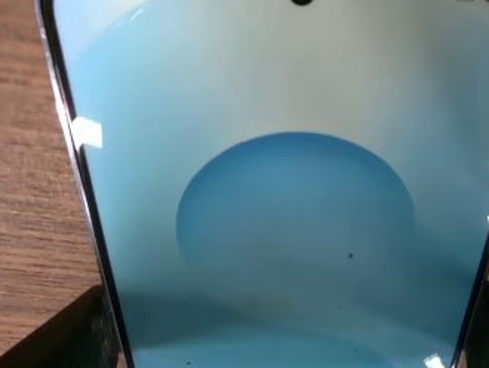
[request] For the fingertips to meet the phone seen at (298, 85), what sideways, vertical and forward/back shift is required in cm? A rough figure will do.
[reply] Looks like 0 centimeters to the right, 5 centimeters up and 1 centimeter back.
